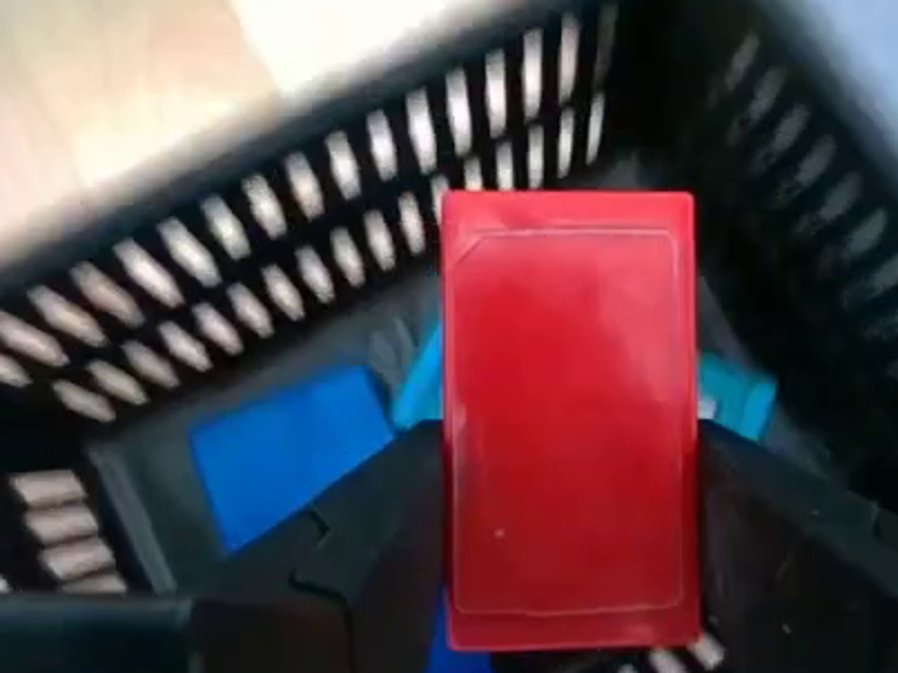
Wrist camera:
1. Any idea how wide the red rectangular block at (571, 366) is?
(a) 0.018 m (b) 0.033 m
b
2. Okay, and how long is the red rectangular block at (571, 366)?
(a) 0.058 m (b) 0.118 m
a
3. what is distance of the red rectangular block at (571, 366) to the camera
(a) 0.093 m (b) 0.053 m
a
